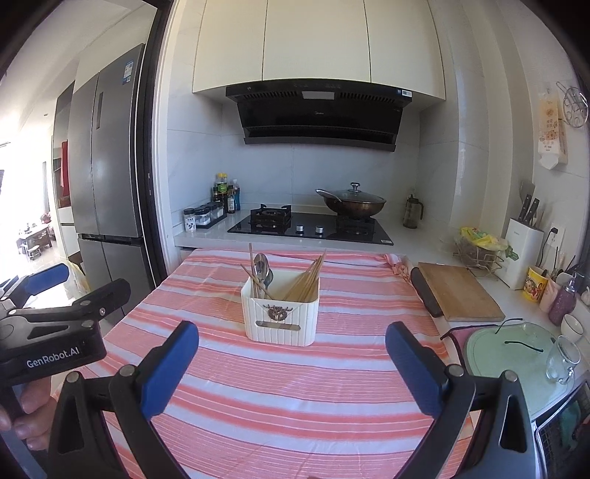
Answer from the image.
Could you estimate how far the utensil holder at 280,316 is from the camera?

Looks like 450 mm.

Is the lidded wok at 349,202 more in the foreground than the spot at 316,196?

Yes.

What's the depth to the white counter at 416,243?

Estimated at 960 mm.

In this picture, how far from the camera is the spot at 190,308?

It's 582 mm away.

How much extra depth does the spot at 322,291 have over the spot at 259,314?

About 231 mm.

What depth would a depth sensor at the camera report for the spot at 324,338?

About 503 mm from the camera.

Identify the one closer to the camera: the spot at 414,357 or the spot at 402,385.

The nearer one is the spot at 414,357.

